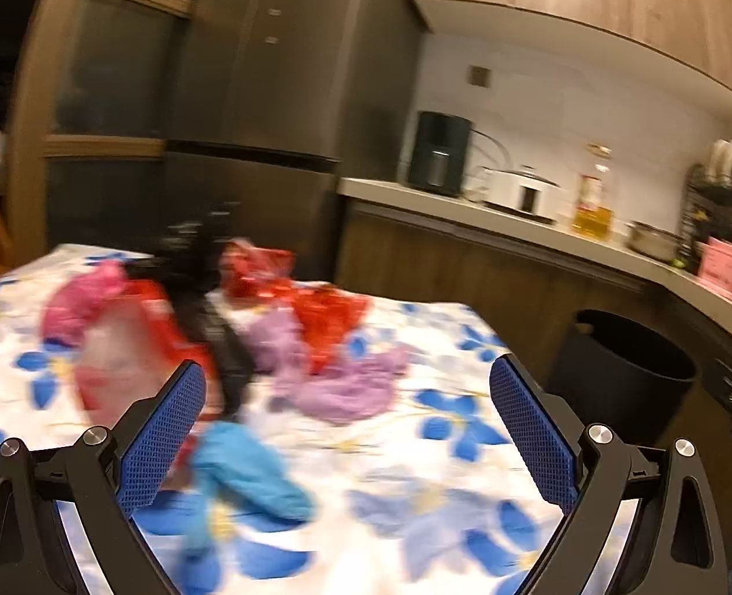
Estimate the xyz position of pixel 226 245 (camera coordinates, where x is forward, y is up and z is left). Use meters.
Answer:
(0.253, 0.038, 0.106)

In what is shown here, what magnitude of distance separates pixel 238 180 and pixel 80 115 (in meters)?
0.63

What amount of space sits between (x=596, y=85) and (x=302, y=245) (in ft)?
4.50

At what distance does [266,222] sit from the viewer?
0.98m

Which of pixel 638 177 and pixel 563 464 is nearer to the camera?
pixel 563 464

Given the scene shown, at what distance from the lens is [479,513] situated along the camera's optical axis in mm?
207

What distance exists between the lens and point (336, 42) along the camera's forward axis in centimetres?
75.5

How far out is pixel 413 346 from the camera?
1.458 ft

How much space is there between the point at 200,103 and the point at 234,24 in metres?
0.30

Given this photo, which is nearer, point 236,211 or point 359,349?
point 359,349

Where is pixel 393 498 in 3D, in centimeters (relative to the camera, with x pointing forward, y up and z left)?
(21.1, -13.6, -2.0)

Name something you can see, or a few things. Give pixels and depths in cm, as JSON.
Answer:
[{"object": "floral desk", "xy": [411, 563], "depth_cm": 17.0}]

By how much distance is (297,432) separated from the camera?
252mm

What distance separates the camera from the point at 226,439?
0.612 ft

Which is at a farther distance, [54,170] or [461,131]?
[461,131]

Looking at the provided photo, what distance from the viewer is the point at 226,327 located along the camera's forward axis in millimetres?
245

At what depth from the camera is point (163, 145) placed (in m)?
1.10

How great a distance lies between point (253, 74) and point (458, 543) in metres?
1.13
